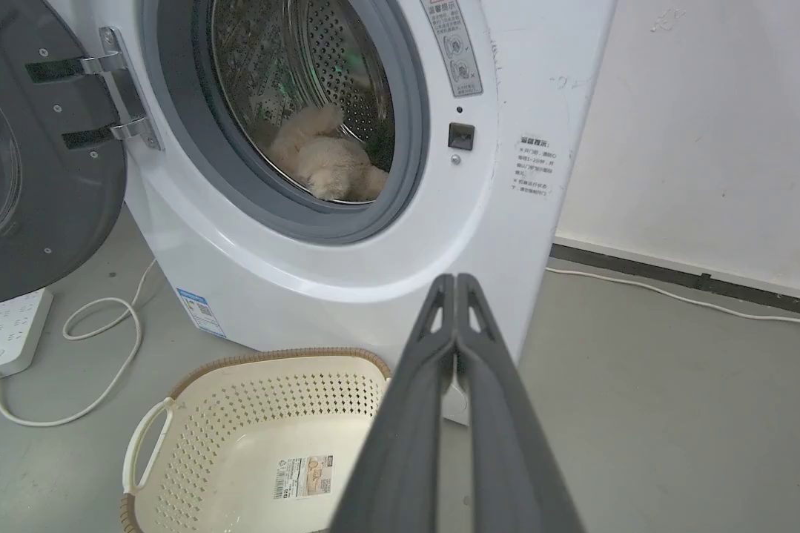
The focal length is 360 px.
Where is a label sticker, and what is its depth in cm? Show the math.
Position in the image: (305, 473)
Endpoints: (276, 478), (331, 476)
Size in pixels = √((331 − 276)² + (478 − 476)²) = 55 px
True size ≈ 8.7 cm
Distance = focal length × true size ÷ size in pixels = 360 × 8.7 ÷ 55 = 56.9 cm
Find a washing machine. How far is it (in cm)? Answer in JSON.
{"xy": [140, 93], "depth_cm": 43.9}
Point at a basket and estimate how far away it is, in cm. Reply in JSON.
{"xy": [268, 412], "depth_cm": 61.7}
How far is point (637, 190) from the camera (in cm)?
79.7
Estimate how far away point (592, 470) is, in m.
0.601
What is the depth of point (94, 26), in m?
0.397
